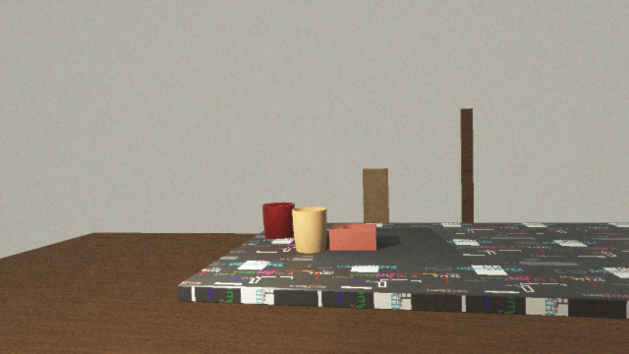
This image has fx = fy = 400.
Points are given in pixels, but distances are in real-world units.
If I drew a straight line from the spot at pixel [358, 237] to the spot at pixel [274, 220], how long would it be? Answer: 0.251 m
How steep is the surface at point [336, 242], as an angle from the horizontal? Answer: 90 degrees
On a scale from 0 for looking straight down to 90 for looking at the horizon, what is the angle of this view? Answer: 87 degrees
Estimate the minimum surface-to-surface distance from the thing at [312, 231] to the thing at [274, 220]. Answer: 0.103 m
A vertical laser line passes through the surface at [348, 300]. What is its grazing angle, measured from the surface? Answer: 0 degrees
